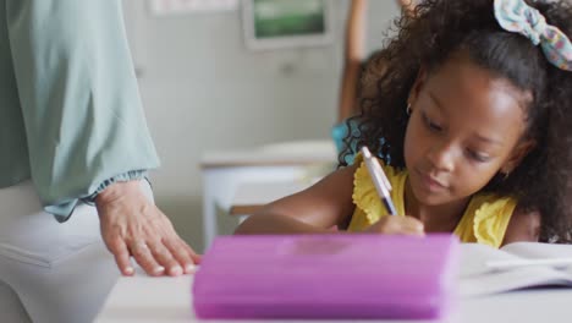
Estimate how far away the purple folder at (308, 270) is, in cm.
106.2
